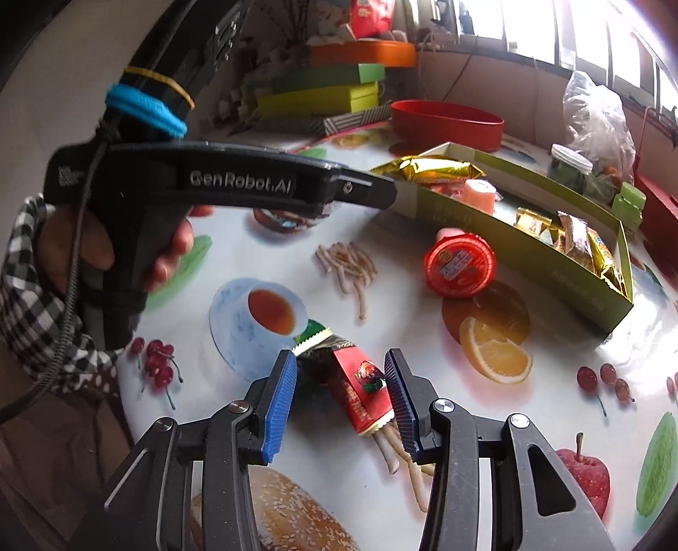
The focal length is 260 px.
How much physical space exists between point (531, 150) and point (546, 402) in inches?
20.28

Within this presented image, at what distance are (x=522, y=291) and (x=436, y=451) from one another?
15.3cm

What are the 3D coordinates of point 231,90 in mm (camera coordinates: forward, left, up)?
(748, 424, 788)

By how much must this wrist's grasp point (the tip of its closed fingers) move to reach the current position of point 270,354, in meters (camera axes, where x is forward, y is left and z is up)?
(0.028, 0.043, -0.005)

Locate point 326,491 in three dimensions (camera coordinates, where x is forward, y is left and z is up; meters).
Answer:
(0.100, 0.006, -0.099)

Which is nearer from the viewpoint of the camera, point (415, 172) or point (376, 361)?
point (376, 361)

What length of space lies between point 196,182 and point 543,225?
26.0cm

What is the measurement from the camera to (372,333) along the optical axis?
0.522ft

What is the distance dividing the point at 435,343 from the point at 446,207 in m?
0.111

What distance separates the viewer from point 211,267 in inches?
8.82

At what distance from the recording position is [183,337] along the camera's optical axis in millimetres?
174

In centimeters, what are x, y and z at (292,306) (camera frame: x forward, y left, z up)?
(18.1, 3.2, -1.2)

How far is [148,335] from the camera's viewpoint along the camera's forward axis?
0.587 feet

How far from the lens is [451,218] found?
19.4 cm

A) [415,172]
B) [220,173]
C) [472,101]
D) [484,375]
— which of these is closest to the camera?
[220,173]

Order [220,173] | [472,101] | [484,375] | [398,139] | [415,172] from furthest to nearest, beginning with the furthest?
[472,101]
[398,139]
[415,172]
[484,375]
[220,173]

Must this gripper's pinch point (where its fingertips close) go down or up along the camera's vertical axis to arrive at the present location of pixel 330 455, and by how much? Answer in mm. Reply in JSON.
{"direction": "down", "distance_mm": 48}

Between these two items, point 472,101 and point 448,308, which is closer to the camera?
point 448,308

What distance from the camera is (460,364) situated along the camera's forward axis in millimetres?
136

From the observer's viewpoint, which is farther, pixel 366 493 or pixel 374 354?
pixel 374 354

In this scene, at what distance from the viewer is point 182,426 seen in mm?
68

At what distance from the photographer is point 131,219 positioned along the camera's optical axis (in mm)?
72

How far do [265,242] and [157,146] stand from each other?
17.8cm

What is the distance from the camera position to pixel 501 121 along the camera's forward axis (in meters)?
0.342

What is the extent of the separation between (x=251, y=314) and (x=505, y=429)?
6.62 inches

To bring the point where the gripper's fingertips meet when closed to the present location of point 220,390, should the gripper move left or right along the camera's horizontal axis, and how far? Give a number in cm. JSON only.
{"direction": "left", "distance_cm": 7.5}

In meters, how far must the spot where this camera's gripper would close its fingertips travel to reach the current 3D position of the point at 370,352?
0.028
